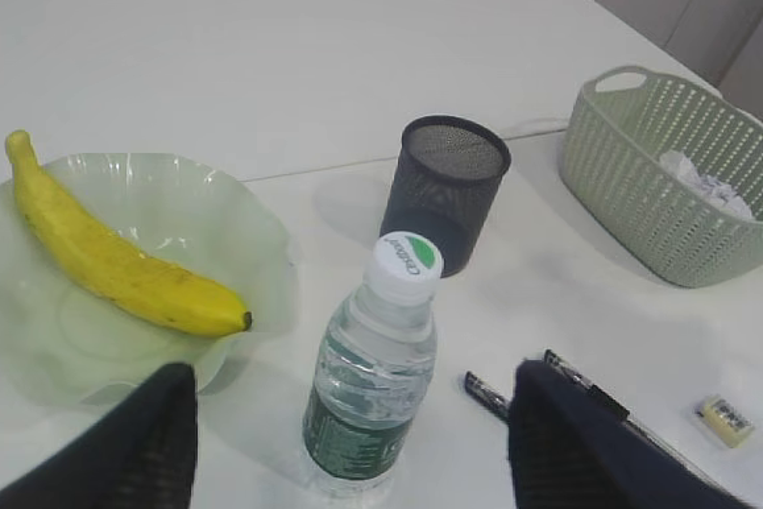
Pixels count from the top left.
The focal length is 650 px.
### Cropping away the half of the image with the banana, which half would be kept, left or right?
right

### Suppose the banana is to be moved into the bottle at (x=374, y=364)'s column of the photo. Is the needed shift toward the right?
yes

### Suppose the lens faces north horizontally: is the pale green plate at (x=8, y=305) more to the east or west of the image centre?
west

